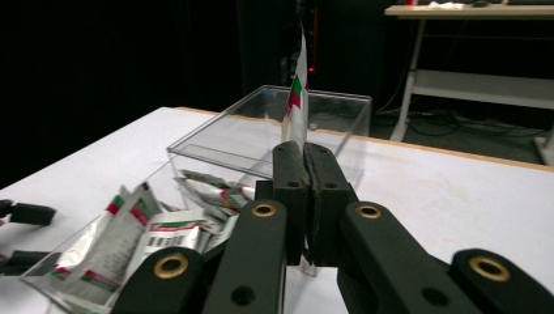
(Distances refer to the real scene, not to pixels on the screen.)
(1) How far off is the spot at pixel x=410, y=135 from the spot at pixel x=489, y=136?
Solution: 18 in
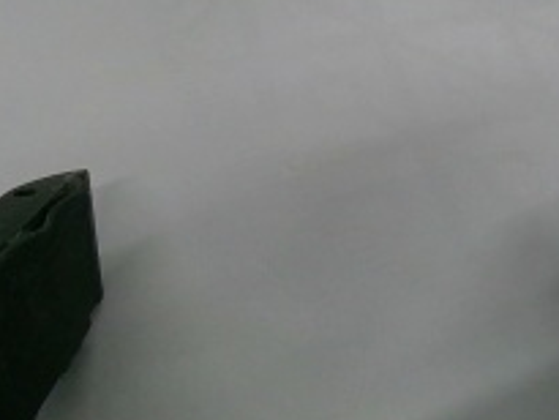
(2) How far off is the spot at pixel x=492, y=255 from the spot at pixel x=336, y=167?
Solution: 2 in
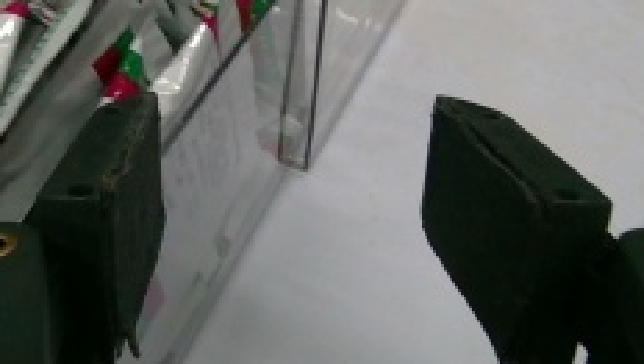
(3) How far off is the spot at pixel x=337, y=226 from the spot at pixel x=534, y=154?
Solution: 6 in
